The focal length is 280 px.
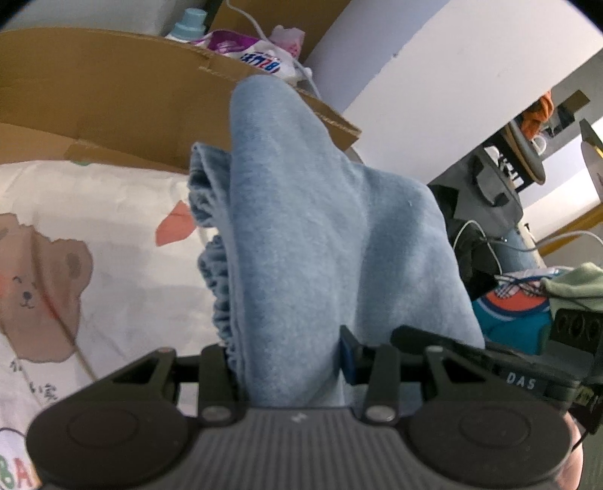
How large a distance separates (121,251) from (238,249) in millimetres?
316

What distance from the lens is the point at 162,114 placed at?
32.6 centimetres

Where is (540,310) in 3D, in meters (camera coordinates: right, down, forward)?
(0.372, 0.069, 0.312)

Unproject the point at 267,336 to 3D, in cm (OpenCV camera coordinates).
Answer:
(-1.1, 2.2, 8.5)

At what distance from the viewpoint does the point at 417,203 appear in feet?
0.625

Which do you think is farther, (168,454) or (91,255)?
(91,255)

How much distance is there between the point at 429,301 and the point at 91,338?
35.1cm

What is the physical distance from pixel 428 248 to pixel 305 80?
1.053 ft

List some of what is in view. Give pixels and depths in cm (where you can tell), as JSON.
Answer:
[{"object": "detergent bag", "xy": [260, 57], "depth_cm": 31.4}, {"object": "brown cardboard box", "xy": [113, 94], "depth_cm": 28.4}, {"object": "folded light-blue denim garment", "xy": [313, 241]}]

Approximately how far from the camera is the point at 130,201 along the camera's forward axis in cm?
34.5

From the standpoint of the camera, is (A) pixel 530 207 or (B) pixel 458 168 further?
(A) pixel 530 207

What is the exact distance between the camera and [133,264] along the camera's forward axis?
31.8 cm

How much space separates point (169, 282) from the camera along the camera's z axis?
1.099 feet

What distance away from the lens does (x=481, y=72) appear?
0.254m

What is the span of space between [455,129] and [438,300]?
1.129 feet

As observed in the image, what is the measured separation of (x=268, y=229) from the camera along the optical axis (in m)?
0.090

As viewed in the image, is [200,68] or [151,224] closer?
[200,68]

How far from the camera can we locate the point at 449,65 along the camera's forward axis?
25.5cm
